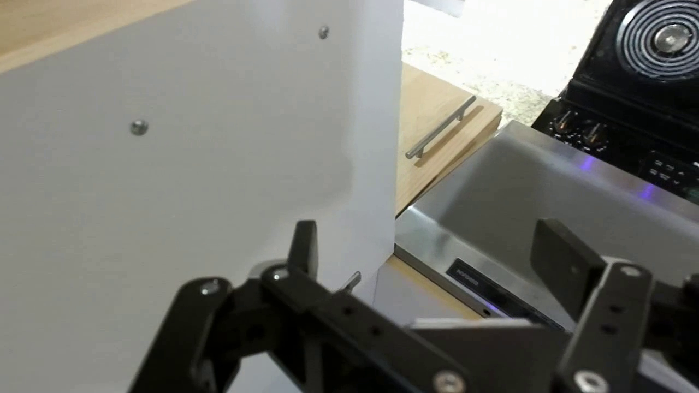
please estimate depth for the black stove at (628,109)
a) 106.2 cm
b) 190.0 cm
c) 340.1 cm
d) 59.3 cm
a
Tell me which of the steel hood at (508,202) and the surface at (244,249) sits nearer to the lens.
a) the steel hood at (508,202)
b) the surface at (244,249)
b
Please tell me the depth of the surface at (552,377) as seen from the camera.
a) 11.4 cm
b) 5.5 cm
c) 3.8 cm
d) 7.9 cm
d
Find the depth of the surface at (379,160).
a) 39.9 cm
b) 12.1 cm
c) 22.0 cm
a
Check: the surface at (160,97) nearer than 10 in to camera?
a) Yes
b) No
a
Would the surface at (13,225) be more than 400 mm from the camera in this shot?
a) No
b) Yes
a
